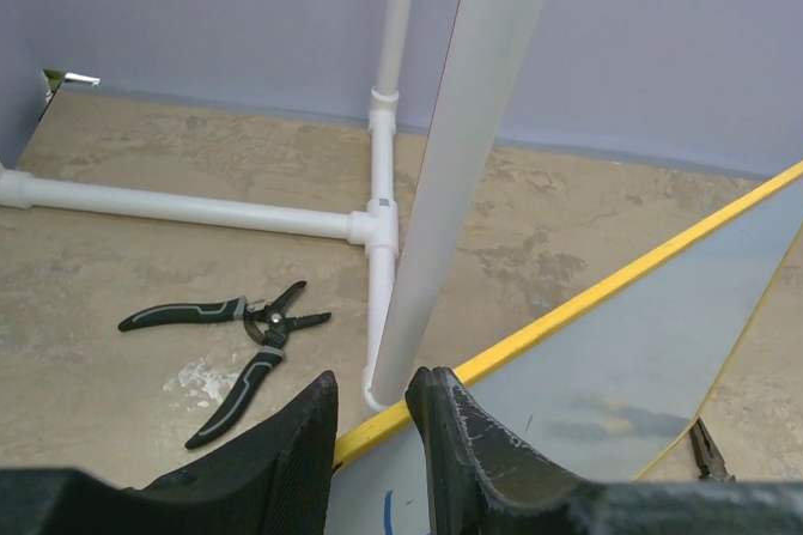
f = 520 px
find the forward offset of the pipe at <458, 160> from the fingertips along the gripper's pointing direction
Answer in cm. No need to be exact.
8 centimetres
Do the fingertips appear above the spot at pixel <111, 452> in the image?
yes
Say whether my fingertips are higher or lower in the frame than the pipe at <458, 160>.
lower
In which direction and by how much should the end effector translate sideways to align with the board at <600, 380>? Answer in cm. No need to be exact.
9 centimetres right
